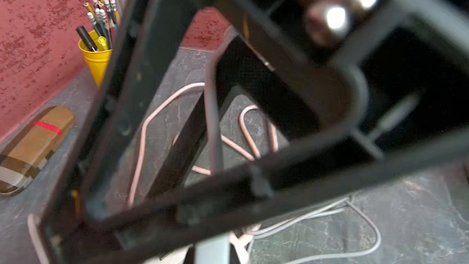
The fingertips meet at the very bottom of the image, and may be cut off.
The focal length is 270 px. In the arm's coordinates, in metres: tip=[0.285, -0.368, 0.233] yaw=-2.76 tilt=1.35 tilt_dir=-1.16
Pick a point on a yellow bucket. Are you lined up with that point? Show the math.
Yellow bucket: at (95, 58)
Going straight down, the gripper lands: below the picture
Offset right in the picture ≈ -0.205 m
Offset up in the picture ≈ 0.354 m
Picture right, in the arm's axes = (cos(yaw), sin(yaw)) = (cos(-2.76), sin(-2.76)) = (-0.928, -0.372)
Picture up, in the arm's axes = (-sin(yaw), cos(yaw)) = (0.372, -0.928)
Move = offset right × picture right + offset up × picture up = -0.205 × (-0.928, -0.372) + 0.354 × (0.372, -0.928) = (0.322, -0.252) m
Target = tip + move = (0.285, -0.368) + (0.322, -0.252) = (0.607, -0.620) m
Length of the move = √(0.322² + (-0.252)²) = 0.409 m
Lined up (within 0.02 m)? 0.409 ≥ 0.02, so no
